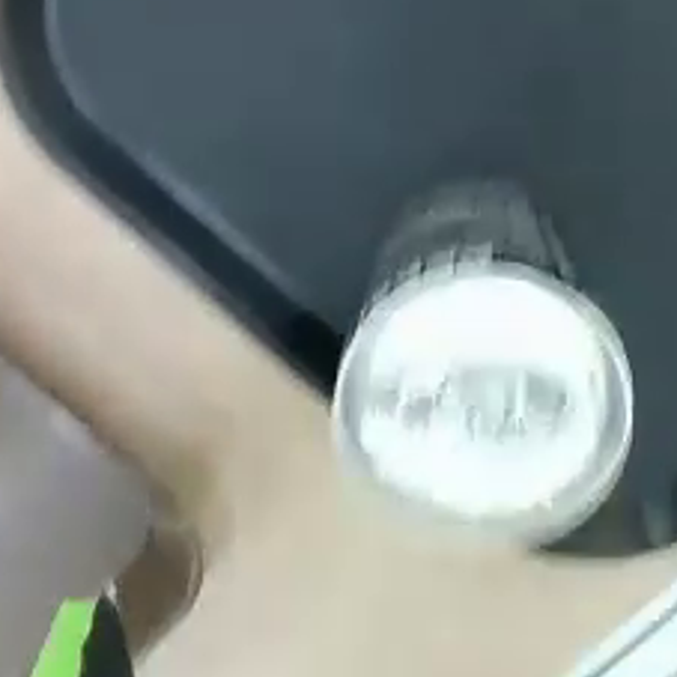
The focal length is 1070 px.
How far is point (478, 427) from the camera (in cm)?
18.7
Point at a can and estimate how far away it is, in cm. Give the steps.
Pixel: (487, 389)
Endpoints: (364, 309), (631, 411)
Span in pixels = sqrt((631 - 364)**2 + (411 - 309)**2) = 286 px
Physical span ~ 5.0 cm
Depth = focal length * physical span / span in pixels = 1070 * 5.0 / 286 = 18.7 cm
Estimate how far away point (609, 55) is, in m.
0.279
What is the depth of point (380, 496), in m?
0.195
